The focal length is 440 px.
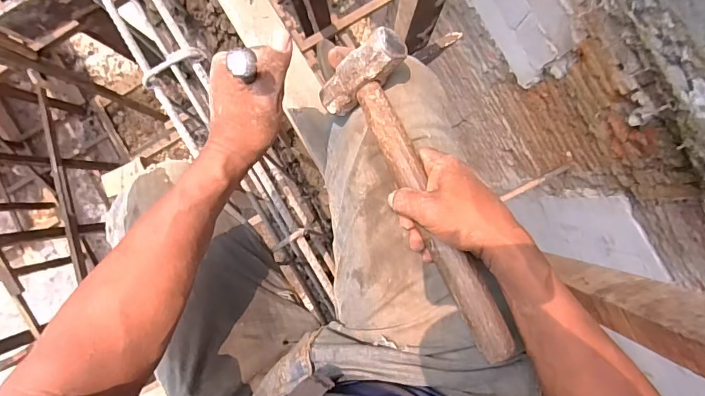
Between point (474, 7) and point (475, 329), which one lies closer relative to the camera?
point (475, 329)

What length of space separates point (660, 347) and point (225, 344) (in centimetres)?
49.8

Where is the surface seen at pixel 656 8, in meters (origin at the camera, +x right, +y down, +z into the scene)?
(0.738, -0.462, 1.061)

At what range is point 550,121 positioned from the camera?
1945 millimetres

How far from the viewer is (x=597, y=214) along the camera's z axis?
79.28 inches

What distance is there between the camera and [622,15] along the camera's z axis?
1.170 meters

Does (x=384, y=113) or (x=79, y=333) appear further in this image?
(x=384, y=113)

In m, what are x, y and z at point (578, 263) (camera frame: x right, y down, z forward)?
(0.400, 0.115, 0.772)

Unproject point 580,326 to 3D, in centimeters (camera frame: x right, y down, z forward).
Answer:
(18.0, 10.2, 34.4)

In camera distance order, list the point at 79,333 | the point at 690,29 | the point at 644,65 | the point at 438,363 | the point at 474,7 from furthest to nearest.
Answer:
the point at 474,7 → the point at 644,65 → the point at 690,29 → the point at 438,363 → the point at 79,333

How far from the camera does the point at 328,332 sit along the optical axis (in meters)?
0.469

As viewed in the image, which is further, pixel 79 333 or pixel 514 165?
pixel 514 165

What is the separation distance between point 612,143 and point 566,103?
25.7cm

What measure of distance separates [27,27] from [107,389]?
3.437ft

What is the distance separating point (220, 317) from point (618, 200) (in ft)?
5.939

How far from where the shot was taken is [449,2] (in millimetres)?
2227

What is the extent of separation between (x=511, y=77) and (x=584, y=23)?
69.5 cm

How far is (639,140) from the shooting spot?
4.745 feet

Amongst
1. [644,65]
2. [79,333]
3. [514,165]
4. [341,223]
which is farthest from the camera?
[514,165]

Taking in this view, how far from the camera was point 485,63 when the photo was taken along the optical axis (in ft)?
7.302

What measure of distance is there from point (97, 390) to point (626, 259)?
2180 millimetres

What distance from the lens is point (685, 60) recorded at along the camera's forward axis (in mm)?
1054

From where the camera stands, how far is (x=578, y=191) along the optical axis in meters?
2.050
